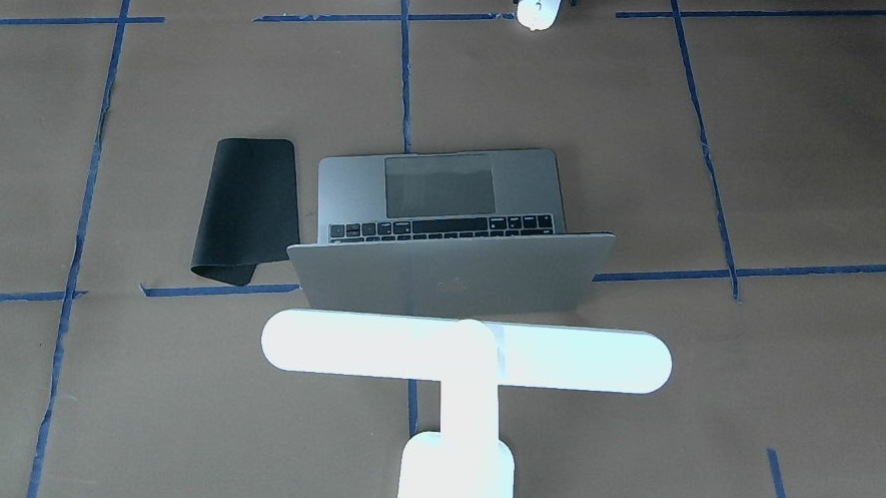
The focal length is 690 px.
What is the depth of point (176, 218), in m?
0.855
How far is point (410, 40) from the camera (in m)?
0.976
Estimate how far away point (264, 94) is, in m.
0.932
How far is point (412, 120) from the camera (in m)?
0.925
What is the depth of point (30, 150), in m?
0.884
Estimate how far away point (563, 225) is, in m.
0.872
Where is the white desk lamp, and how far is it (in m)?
(456, 488), 0.422 m
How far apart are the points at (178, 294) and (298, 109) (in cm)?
28.3
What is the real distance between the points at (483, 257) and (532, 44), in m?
0.442
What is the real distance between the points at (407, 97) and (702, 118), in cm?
40.7
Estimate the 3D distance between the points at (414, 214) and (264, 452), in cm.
31.9
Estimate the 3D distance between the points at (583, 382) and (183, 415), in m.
0.502
